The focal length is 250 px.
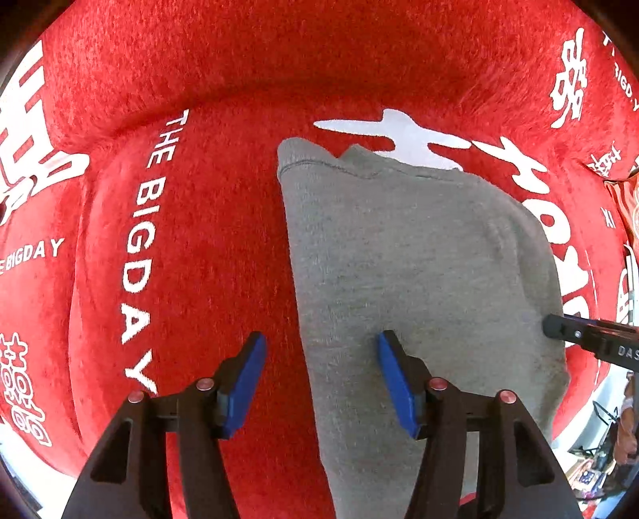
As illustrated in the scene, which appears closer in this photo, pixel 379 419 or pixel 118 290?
pixel 379 419

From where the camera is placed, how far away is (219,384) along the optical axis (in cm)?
7.7

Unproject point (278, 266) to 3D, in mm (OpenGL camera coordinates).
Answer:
(-30, 4, -174)

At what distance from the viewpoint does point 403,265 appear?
0.442ft

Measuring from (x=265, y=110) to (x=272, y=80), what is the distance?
36 millimetres

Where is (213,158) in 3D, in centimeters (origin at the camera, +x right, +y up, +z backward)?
(-10.2, 10.8, -20.2)

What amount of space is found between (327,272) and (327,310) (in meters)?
0.020

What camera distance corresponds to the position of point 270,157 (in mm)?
203

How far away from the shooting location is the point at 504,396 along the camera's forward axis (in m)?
0.060

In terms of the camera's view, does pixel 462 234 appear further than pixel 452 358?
Yes

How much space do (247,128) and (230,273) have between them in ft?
0.503

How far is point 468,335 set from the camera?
0.403 feet

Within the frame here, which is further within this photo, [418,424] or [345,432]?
[345,432]

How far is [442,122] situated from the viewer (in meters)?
0.241

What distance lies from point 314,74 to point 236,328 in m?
0.248

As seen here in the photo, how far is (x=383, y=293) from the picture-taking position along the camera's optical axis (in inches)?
5.08

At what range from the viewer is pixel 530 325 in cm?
12.6

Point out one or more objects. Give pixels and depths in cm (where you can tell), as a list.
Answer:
- small grey garment (419, 260): 13.6 cm
- red plush blanket (220, 240): 17.7 cm
- orange packet (627, 208)
